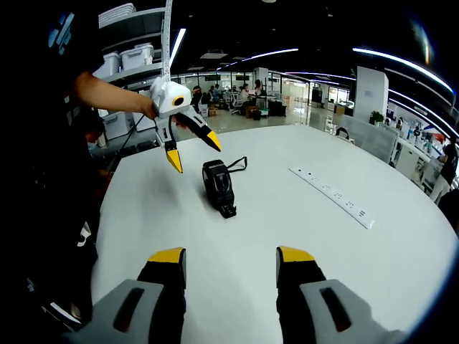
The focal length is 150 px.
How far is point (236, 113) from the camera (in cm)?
492.4
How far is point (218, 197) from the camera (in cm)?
29.2
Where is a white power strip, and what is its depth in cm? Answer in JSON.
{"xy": [328, 190], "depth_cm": 34.5}
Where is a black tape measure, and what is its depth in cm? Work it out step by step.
Position in the image: (216, 173)
Edges: (224, 163), (224, 216)
Size in the image = 216 - 163 = 53 px
Physical size: about 10.4 cm
Distance = focal length * physical size / size in the image = 150 * 10.4 / 53 = 29.4 cm
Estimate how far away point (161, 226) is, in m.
0.269
